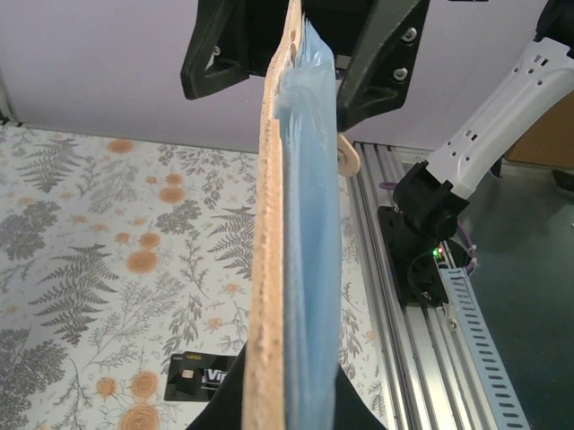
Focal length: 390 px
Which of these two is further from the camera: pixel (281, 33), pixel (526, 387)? pixel (526, 387)
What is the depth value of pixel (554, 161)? ~86 centimeters
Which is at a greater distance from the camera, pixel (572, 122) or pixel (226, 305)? pixel (572, 122)
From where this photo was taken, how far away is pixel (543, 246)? ~67 centimeters
